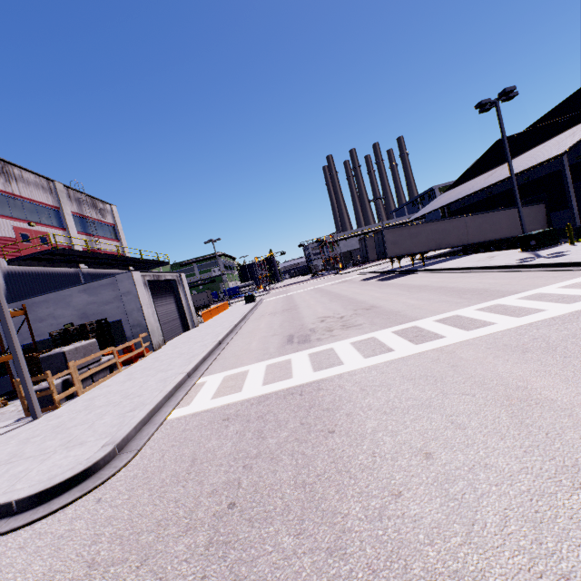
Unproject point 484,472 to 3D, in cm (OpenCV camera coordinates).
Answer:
(214, 201, 320)

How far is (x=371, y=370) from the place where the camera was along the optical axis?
6.77 m

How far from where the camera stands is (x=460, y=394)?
4.84 m

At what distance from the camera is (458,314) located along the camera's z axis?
9.44 m

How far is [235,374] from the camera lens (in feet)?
30.5

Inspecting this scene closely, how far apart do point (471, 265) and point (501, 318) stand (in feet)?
39.8

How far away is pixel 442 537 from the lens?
8.62 ft

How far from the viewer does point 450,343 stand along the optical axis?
7160 millimetres

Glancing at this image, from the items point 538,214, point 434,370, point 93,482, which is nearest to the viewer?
point 93,482

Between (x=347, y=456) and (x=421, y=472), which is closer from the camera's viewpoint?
(x=421, y=472)

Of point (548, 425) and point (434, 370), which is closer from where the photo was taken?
point (548, 425)

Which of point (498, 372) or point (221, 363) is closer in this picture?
point (498, 372)

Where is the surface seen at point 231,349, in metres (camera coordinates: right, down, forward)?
(-2.67, 2.71, 13.23)

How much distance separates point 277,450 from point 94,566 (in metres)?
2.48

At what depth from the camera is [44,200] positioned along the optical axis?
75.1ft

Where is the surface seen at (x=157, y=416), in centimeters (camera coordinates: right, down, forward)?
(-332, 314, 726)

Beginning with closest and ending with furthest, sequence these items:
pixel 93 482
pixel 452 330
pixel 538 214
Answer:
pixel 93 482
pixel 452 330
pixel 538 214

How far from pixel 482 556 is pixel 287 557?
5.63 feet

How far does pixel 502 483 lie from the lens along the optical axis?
3.01 m

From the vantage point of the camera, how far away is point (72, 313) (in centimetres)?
1705

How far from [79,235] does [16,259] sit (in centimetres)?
816

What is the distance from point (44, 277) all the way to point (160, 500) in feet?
76.6

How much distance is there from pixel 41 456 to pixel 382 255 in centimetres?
2645
